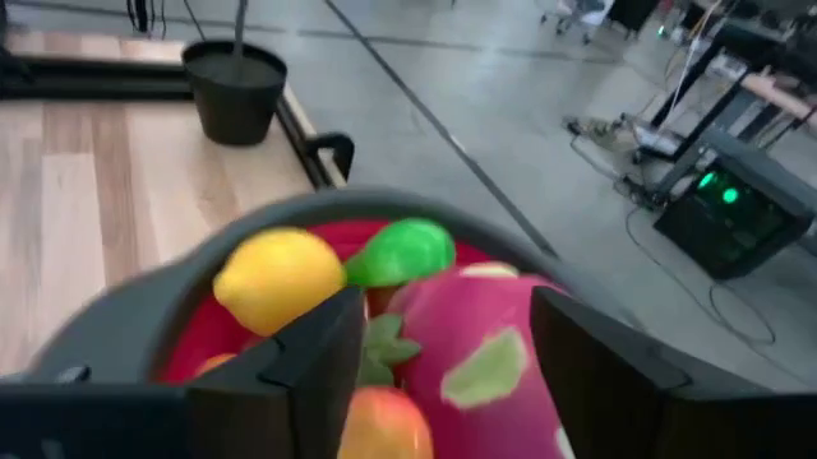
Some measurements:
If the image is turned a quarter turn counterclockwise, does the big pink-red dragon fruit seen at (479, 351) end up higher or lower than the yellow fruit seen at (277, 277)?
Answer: Higher.
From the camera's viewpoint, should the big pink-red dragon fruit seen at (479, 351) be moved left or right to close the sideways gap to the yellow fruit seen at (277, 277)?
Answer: Left.
